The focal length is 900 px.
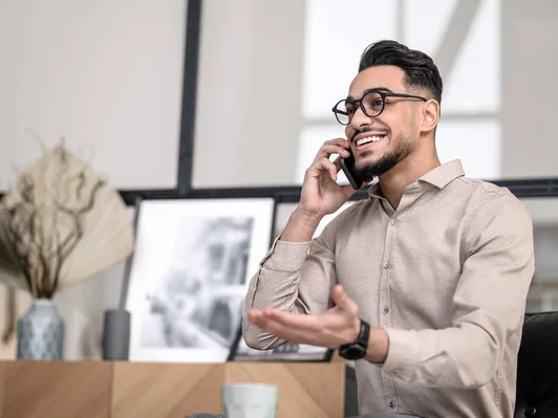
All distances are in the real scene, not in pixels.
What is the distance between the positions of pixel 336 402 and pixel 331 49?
1.46 m

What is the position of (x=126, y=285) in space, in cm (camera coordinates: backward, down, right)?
(-363, 31, -62)

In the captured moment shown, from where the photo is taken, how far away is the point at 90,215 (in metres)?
3.66

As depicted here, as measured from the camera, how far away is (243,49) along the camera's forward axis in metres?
3.74

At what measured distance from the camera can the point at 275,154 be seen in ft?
11.9

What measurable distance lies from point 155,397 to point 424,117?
1425 millimetres

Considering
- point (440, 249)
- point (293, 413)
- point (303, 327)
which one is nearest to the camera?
point (303, 327)

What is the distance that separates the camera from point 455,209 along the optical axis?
2110 mm

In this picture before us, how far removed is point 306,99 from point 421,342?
2.07 metres

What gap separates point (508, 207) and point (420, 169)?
30cm

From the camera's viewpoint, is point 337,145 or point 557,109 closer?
point 337,145

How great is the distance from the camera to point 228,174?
3.68 metres

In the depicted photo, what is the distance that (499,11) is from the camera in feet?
11.4

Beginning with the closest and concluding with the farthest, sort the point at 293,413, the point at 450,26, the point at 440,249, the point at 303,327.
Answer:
the point at 303,327, the point at 440,249, the point at 293,413, the point at 450,26

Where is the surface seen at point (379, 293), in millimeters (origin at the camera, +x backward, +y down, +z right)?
(-2148, 203, 239)

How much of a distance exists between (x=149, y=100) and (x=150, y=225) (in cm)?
55

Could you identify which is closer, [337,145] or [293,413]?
[337,145]

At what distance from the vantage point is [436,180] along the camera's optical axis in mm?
2166

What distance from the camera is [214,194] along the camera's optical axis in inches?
145

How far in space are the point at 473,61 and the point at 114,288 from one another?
1691mm

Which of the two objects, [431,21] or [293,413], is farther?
[431,21]

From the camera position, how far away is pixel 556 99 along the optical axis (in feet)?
11.1

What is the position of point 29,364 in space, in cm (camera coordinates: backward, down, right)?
(-325, 56, -90)
